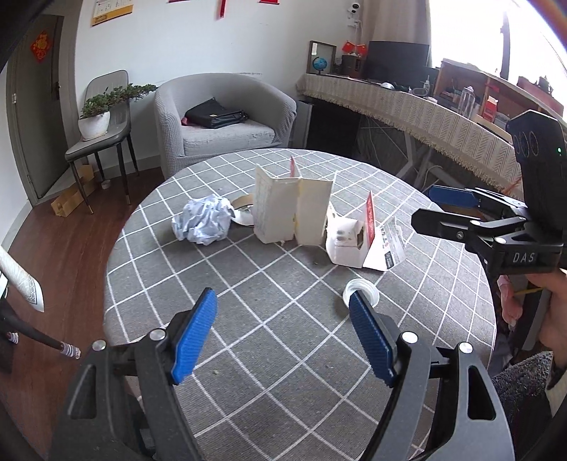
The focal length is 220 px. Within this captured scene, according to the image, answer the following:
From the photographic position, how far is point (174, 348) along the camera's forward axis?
0.067 metres

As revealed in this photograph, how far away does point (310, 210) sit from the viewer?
186 millimetres

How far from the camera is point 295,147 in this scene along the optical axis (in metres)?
1.650

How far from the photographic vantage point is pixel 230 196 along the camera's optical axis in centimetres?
27.0

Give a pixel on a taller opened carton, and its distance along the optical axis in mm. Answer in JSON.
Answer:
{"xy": [291, 209], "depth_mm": 188}

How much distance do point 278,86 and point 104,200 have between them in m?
1.481

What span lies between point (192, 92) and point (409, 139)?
51.35 inches

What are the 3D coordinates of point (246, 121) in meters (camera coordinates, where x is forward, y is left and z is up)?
(1.137, 0.205, 0.663)

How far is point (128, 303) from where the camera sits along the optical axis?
0.469 feet

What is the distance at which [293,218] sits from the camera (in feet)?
0.648

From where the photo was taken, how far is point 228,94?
1155mm

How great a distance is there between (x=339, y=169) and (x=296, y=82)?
1473 mm

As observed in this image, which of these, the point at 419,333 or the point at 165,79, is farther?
the point at 165,79

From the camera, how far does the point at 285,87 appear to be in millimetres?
1389

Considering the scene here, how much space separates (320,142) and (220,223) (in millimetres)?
1547

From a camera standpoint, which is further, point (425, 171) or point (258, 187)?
point (425, 171)

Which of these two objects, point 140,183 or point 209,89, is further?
point 140,183

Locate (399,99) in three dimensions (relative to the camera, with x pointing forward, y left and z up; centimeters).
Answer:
(73.5, -53.4, 61.0)
